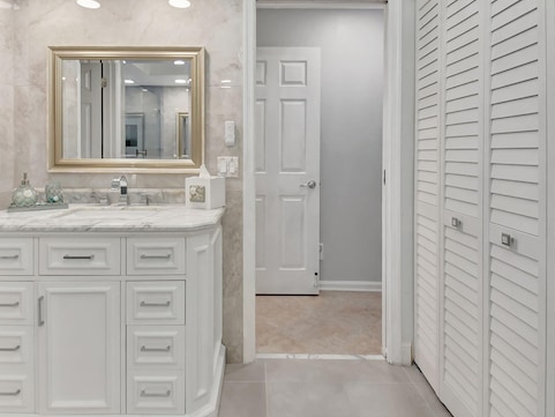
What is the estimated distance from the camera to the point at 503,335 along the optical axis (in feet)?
5.59

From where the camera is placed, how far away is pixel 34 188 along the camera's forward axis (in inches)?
95.4

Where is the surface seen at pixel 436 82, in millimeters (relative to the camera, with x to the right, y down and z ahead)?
(778, -617, 2320)

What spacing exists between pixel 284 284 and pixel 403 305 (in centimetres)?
149

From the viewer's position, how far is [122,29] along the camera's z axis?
101 inches

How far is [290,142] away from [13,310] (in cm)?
261

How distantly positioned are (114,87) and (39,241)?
3.45 feet

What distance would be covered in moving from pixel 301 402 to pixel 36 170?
190 cm

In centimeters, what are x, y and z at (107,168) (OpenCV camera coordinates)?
(-96, -23, 260)

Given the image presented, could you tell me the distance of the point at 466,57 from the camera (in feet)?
6.52

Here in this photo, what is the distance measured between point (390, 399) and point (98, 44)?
242 cm

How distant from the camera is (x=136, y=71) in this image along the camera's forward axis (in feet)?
8.43

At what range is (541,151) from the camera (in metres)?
1.45

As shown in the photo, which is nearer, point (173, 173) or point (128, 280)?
point (128, 280)

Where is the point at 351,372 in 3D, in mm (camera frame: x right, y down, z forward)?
(411, 916, 2645)

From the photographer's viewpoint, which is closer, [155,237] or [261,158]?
[155,237]

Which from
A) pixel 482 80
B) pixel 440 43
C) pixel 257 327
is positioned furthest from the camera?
pixel 257 327

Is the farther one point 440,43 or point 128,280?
point 440,43

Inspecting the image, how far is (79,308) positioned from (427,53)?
2.10m

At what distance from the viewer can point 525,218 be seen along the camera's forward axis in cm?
157

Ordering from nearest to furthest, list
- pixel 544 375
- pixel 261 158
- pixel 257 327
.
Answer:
1. pixel 544 375
2. pixel 257 327
3. pixel 261 158

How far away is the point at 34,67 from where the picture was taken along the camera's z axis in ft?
8.33

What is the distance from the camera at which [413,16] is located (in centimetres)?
267
